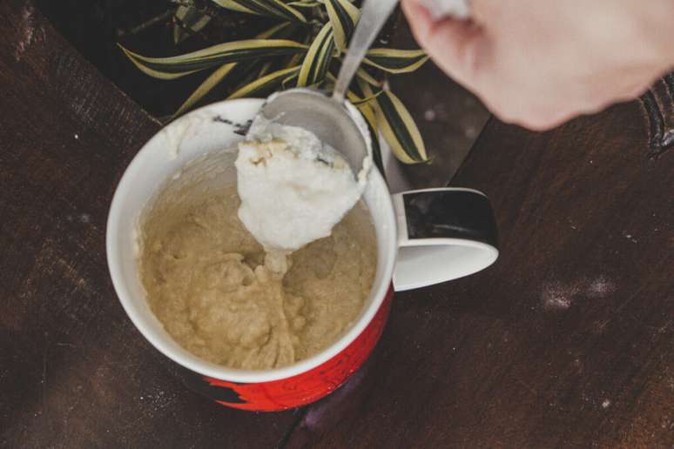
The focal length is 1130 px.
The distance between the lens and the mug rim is 0.32 m.
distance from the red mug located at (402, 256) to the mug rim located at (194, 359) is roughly 0.08 m
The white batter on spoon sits 0.35 m from the camera.
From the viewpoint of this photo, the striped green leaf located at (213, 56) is 0.39 m away.
